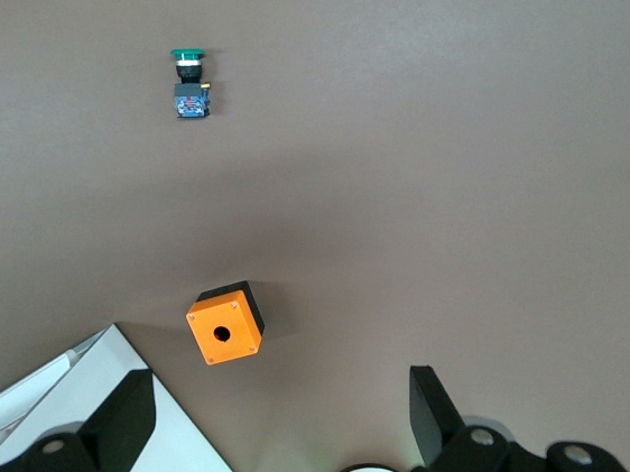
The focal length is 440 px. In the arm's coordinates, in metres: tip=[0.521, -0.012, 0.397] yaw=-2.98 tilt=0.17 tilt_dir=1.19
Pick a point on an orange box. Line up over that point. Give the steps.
Orange box: pixel (224, 320)
Going straight down, the gripper lands at: (328, 179)
Gap right in the picture: about -0.128 m
Gap up in the picture: about -0.169 m
Picture right, in the arm's axes = (cos(yaw), sin(yaw)) = (cos(-2.98), sin(-2.98)) = (-0.987, -0.161)
Picture up, in the arm's axes = (-sin(yaw), cos(yaw)) = (0.161, -0.987)
Move = gap right * picture right + gap up * picture up = -0.128 * (-0.987, -0.161) + (-0.169) * (0.161, -0.987) = (0.099, 0.187) m
New position = tip + move = (0.521, -0.012) + (0.099, 0.187) = (0.620, 0.175) m
Length of the move = sqrt(0.099^2 + 0.187^2) = 0.212 m
Lined up before the move (within 0.02 m)? 0.212 >= 0.02, so no
